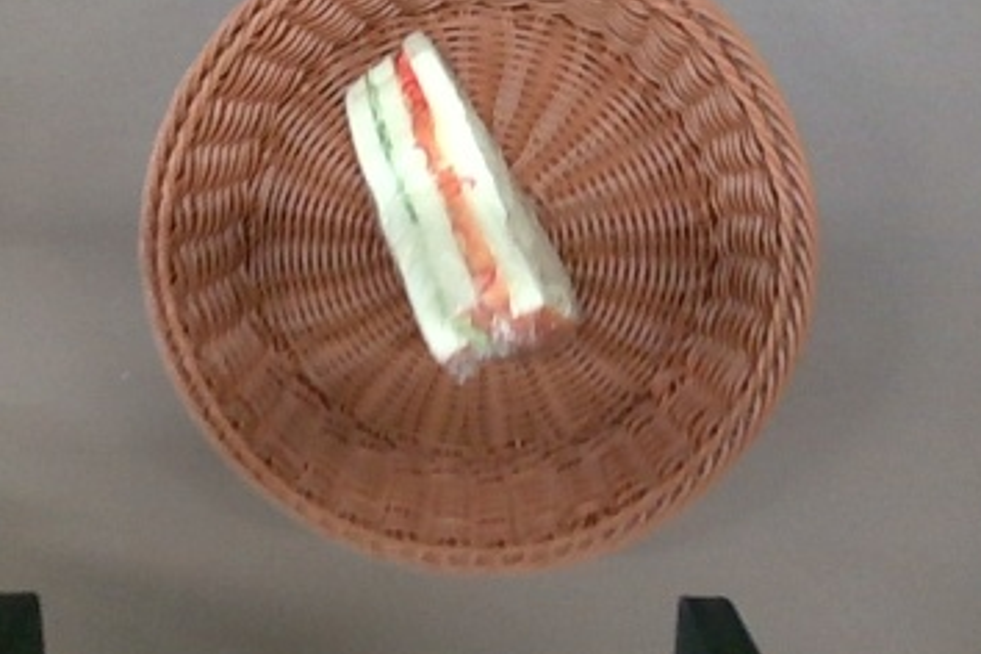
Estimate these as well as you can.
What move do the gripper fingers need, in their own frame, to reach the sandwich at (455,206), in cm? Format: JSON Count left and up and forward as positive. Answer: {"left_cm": -1.7, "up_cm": 3.3, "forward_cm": 26.3}
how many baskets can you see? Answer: there is one basket.
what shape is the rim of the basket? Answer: round, like a circle
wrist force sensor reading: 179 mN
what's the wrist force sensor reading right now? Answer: 179 mN
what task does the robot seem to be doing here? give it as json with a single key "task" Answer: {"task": "picking up a sandwich from a basket or placing it in one"}
